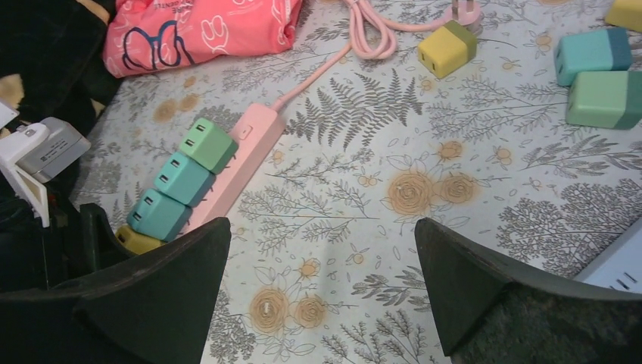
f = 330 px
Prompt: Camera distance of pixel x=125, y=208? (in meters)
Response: 0.419 m.

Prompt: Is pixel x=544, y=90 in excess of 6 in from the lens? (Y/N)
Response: Y.

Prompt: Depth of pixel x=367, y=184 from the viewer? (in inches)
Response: 12.7 in.

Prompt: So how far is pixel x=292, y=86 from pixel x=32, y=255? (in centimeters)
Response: 29.8 cm.

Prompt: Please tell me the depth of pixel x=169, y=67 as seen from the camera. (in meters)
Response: 0.471 m.

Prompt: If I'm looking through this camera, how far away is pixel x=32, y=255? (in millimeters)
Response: 234 mm.

